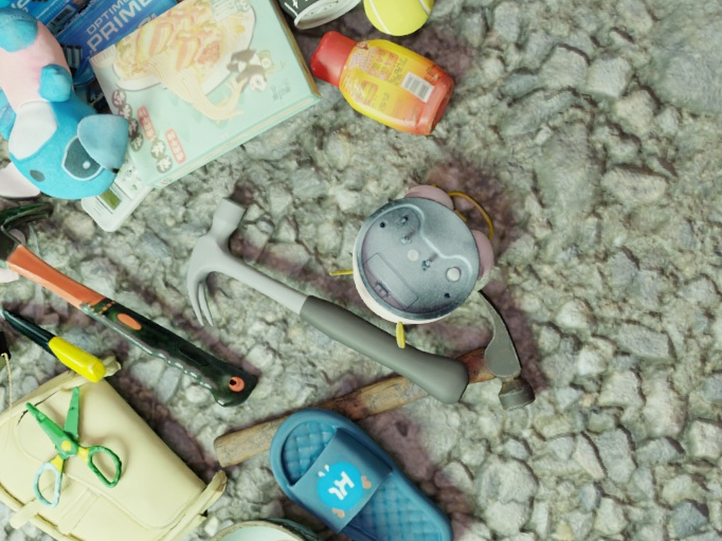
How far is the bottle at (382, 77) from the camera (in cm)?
92.9
